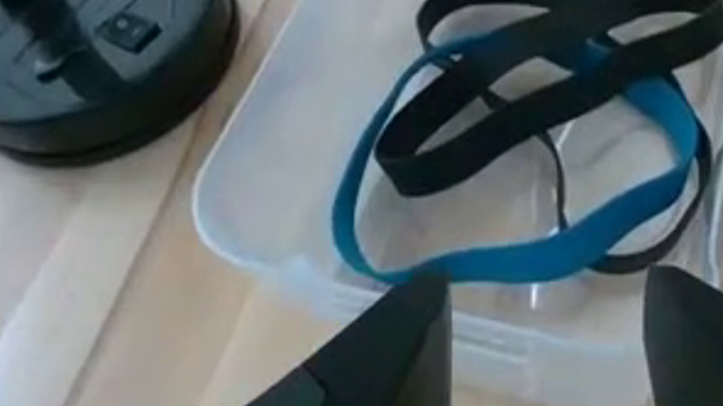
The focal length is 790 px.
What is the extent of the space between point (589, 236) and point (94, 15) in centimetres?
22.9

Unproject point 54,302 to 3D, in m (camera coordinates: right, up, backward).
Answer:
(-0.113, -0.036, -0.317)

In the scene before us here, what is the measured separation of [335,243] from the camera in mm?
277

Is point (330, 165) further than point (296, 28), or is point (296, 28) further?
point (296, 28)

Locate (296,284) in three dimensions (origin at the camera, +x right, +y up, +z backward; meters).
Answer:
(-0.022, -0.029, -0.291)

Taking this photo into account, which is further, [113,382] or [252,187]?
[252,187]

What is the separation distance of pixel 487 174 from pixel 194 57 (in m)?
0.13

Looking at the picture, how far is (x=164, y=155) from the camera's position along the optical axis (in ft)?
1.12

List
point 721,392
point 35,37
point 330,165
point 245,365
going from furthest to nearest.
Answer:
point 35,37
point 330,165
point 245,365
point 721,392

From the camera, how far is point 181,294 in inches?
11.96

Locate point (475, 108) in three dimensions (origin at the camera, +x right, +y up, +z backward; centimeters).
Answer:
(4.5, 3.7, -30.7)

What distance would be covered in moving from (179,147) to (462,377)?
0.513ft

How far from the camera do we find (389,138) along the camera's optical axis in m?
0.28

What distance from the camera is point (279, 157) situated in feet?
1.06

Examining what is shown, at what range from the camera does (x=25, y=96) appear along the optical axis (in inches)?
13.07

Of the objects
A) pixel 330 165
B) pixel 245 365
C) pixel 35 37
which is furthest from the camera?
pixel 35 37

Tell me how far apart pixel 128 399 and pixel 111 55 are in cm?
13.6

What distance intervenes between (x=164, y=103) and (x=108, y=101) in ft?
0.07

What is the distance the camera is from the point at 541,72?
30.6 centimetres

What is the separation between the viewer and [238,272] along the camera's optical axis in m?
0.30

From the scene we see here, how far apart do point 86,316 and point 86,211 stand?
0.05 m

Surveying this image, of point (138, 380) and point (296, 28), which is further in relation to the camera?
point (296, 28)

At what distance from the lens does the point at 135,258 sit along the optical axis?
0.32 metres
